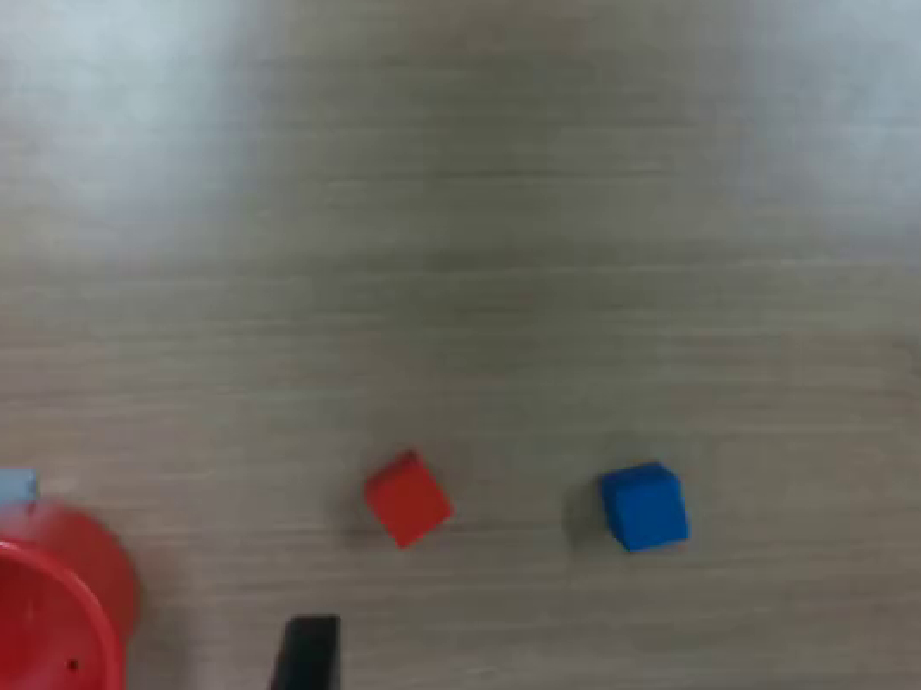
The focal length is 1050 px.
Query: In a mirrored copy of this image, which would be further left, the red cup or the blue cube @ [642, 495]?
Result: The blue cube
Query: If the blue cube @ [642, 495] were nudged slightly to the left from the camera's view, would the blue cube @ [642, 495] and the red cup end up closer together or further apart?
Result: Closer together
